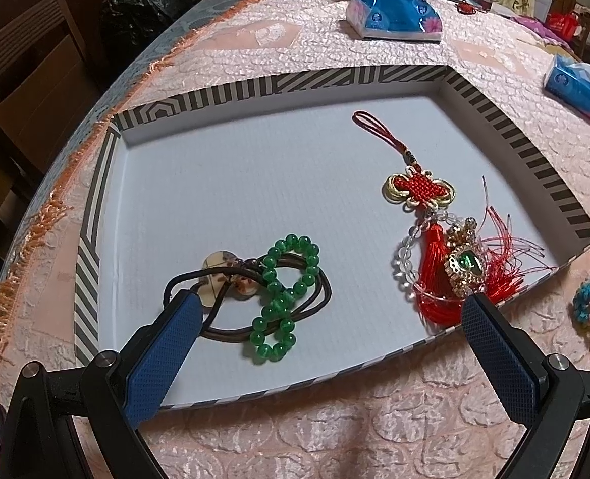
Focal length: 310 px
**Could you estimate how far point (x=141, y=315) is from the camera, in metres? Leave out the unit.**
0.168

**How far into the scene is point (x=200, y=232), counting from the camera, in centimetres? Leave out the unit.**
19.7

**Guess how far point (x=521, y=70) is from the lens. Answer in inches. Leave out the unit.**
13.6

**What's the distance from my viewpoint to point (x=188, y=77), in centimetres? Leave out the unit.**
31.4

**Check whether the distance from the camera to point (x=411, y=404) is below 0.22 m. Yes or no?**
yes

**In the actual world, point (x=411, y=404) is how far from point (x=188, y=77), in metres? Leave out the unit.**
0.374

